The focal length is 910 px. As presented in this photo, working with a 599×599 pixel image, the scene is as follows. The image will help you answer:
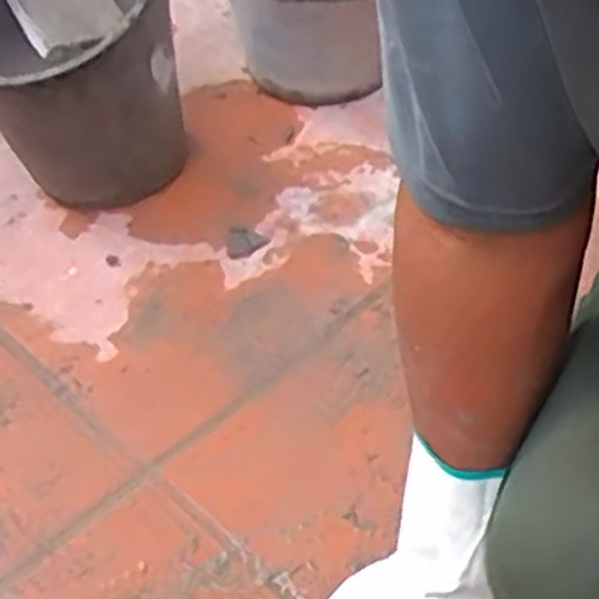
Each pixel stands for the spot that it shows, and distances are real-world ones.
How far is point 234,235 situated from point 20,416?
11.32 inches

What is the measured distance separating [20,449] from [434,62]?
596mm

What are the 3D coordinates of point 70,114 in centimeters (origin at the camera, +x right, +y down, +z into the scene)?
(-20.7, -16.5, 87.6)

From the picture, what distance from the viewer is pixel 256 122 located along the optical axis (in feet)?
3.700

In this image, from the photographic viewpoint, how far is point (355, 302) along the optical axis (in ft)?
2.918

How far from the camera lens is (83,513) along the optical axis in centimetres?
74.9

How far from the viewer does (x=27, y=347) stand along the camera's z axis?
2.951ft

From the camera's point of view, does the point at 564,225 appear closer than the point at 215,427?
Yes

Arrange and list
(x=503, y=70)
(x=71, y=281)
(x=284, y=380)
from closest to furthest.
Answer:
(x=503, y=70) → (x=284, y=380) → (x=71, y=281)

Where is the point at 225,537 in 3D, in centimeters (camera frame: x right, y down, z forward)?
(-5.9, 19.0, 71.9)

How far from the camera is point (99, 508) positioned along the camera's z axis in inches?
29.67

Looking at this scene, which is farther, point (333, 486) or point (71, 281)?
point (71, 281)

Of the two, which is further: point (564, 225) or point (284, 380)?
point (284, 380)

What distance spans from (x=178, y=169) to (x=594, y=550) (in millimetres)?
777

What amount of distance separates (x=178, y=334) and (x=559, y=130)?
604 mm

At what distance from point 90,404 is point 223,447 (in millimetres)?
136

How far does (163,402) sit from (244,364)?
8.2 cm

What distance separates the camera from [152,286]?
938mm

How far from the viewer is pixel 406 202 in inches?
16.41

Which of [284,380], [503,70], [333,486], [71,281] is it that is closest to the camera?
[503,70]

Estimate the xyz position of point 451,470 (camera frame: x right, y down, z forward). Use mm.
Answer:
(77, 86, 451)

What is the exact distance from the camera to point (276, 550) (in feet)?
2.317

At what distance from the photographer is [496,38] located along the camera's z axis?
303mm
